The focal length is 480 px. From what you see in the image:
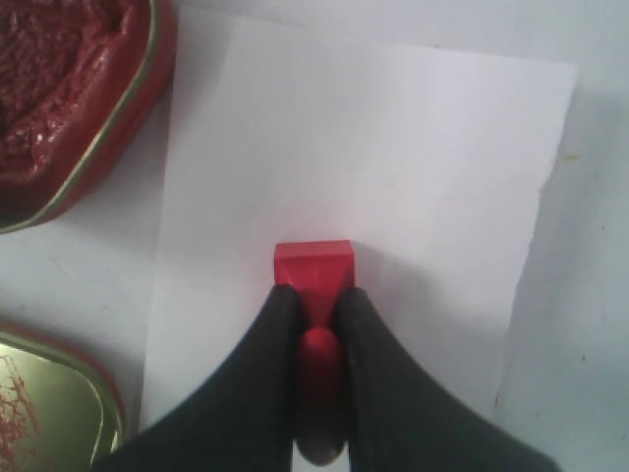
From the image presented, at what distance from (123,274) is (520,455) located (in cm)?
10.7

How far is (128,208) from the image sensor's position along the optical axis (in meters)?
0.128

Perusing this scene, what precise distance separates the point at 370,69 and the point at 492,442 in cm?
9.0

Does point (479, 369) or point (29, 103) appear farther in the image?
point (479, 369)

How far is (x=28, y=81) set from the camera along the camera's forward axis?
0.108m

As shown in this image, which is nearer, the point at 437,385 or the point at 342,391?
the point at 437,385

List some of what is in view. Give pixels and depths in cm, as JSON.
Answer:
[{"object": "red stamp", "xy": [313, 264], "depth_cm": 11.9}, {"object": "white paper", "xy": [393, 158], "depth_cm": 12.6}]

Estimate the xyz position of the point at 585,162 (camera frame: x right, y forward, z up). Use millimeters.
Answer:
(71, 128, 13)

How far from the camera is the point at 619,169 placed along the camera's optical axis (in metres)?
0.128

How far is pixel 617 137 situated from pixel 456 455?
105 millimetres

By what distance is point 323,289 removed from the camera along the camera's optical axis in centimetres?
11.7

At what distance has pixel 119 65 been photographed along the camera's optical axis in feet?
0.359

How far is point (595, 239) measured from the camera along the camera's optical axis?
0.432 feet

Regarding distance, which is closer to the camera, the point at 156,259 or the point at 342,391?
the point at 342,391

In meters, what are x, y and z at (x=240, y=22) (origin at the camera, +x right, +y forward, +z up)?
(-0.018, 0.119, 0.047)

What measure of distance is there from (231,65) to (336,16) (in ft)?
0.094

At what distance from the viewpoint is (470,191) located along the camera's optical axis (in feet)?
0.420

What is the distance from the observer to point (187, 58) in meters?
0.121
